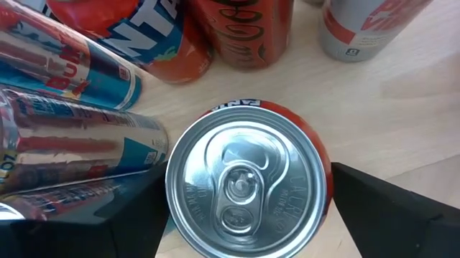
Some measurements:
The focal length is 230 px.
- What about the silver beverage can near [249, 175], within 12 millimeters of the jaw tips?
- no
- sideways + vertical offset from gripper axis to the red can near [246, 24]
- left 2 millimeters, up 67 millimeters
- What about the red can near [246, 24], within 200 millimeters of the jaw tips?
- yes
